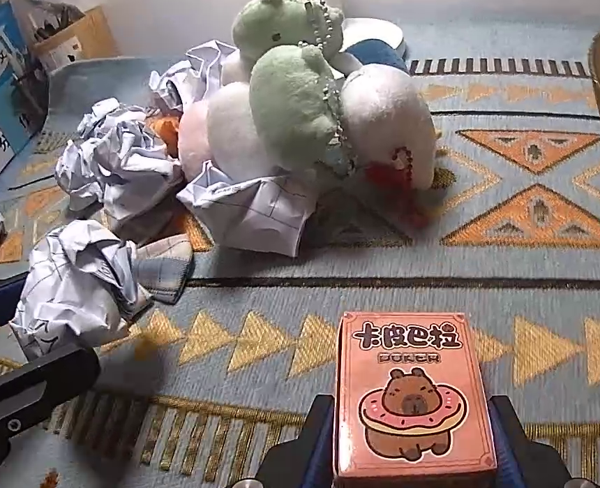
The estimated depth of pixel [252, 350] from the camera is 6.5 inches.
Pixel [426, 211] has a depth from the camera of 7.4 inches.
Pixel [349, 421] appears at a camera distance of 4.0 inches.
